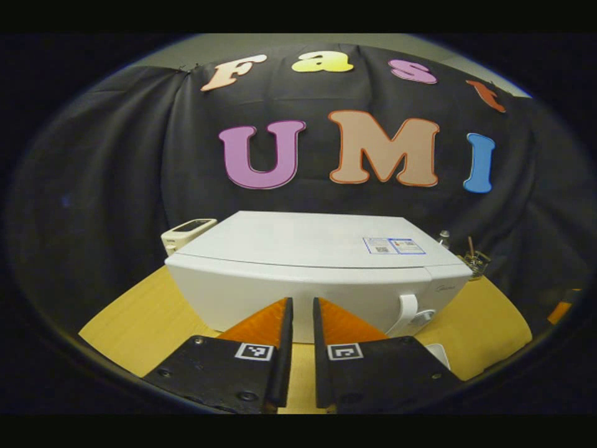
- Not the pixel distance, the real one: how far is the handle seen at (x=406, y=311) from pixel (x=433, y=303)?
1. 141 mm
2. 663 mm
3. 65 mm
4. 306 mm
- 3
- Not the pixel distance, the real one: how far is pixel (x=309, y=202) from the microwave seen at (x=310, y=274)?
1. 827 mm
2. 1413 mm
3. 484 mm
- 3
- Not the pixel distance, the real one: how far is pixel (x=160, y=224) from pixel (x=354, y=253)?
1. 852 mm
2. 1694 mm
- 1
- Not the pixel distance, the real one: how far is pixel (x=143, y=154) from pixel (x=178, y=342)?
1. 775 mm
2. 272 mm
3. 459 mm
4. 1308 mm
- 1
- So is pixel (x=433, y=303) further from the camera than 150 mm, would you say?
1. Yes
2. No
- 1
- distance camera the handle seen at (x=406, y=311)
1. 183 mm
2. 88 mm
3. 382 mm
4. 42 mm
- 1
